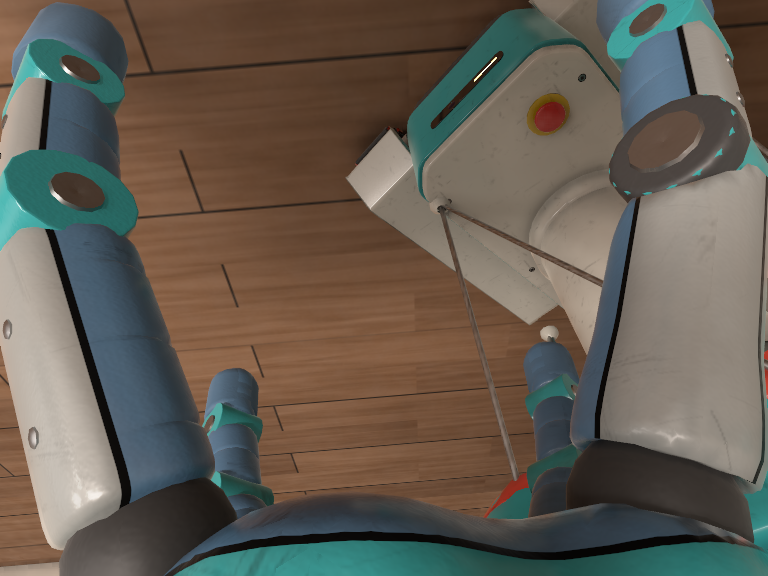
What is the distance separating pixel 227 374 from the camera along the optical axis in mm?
153

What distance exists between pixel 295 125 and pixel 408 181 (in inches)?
8.57

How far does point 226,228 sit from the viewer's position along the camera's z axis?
89.1 centimetres

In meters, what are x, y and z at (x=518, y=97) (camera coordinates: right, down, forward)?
(0.146, -0.207, 0.521)

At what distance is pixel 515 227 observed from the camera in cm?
63.5

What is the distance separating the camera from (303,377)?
1191 millimetres

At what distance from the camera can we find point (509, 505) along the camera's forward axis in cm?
39.2

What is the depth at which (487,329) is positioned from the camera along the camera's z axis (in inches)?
43.84

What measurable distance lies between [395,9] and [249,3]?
200mm

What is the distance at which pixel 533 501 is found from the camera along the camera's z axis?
10.7 cm

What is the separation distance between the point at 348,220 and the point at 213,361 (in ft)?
1.674

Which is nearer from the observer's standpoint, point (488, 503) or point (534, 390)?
point (534, 390)

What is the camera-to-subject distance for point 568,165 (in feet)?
1.899

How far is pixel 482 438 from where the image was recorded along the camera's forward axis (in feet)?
4.683

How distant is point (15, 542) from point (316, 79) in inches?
78.23

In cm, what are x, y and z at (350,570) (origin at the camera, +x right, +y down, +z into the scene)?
(-0.2, 1.8, 3.0)

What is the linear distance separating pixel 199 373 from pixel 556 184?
93.1cm

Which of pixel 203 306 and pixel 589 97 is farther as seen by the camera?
pixel 203 306

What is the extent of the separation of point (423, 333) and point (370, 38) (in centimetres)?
63.6

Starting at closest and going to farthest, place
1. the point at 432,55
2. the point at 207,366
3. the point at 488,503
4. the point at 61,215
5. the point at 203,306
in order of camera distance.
1. the point at 61,215
2. the point at 432,55
3. the point at 203,306
4. the point at 207,366
5. the point at 488,503

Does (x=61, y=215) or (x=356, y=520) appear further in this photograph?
(x=61, y=215)

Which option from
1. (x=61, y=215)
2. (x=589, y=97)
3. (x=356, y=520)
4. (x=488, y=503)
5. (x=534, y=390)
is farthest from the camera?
(x=488, y=503)

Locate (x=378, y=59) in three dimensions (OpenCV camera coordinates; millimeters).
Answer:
(-8, -339, 711)
